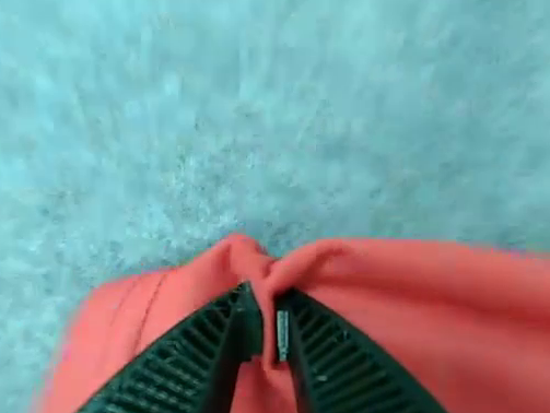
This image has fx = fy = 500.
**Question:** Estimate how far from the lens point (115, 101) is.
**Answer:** around 14.7 centimetres

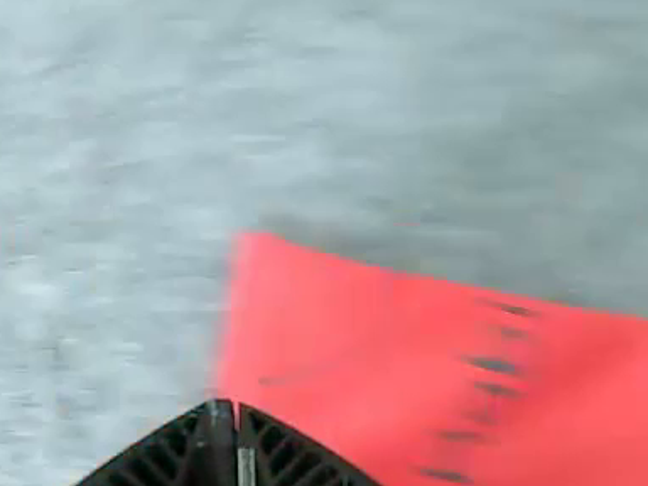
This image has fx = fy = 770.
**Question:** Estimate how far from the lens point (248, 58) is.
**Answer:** around 19.7 centimetres

